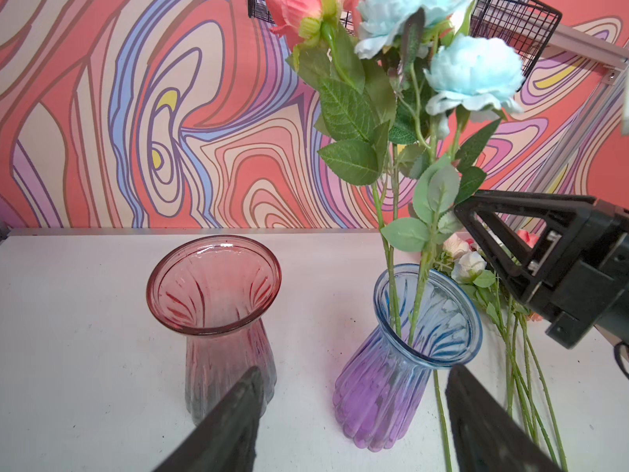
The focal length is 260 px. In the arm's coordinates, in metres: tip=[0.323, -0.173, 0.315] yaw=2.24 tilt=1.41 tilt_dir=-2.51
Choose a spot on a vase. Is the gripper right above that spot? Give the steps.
Vase: pixel (380, 384)
Spot straight below the gripper: below the picture
Error right in the picture ≈ 0.074 m
Error up in the picture ≈ 0.088 m
Picture right, in the arm's axes = (cos(yaw), sin(yaw)) = (cos(2.24), sin(2.24)) = (-0.620, 0.784)
Picture up, in the arm's axes = (-sin(yaw), cos(yaw)) = (-0.784, -0.620)
Move = error right × picture right + error up × picture up = 0.074 × (-0.620, 0.784) + 0.088 × (-0.784, -0.620) = (-0.115, 0.003) m
Goal = tip + move = (0.323, -0.173) + (-0.115, 0.003) = (0.208, -0.170) m
Length of the move = √((-0.115)² + 0.003²) = 0.115 m
Lined up (within 0.02 m)? 0.115 ≥ 0.02, so no
